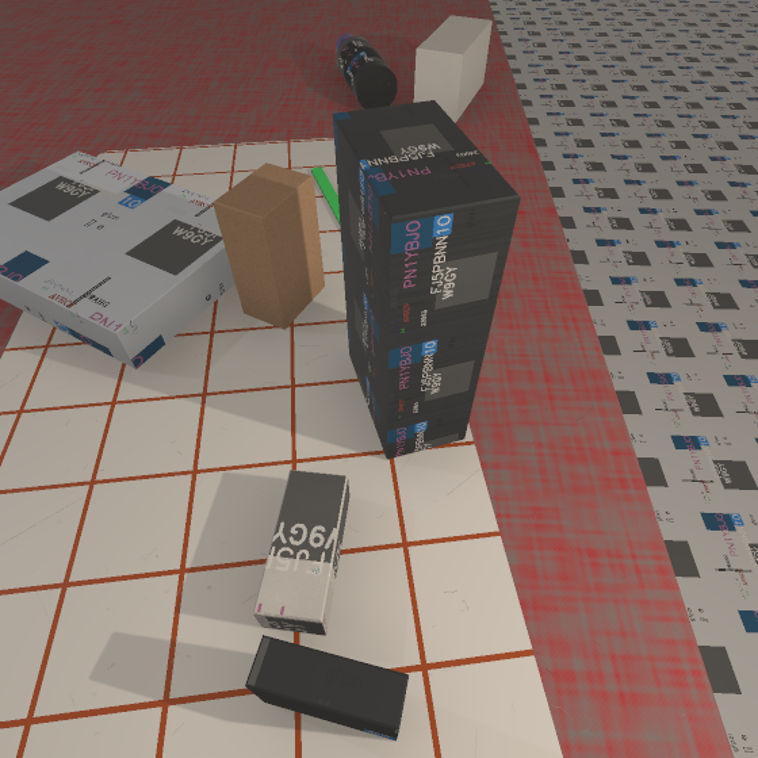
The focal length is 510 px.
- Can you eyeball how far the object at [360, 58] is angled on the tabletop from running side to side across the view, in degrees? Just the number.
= 74
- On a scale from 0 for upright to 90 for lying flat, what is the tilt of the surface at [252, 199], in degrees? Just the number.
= 90
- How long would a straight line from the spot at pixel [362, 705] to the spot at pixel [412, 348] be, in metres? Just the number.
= 0.140
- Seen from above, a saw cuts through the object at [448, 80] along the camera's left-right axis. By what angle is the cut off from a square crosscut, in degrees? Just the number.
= 23
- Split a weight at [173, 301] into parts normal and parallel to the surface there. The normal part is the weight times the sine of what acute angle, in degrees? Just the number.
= 0
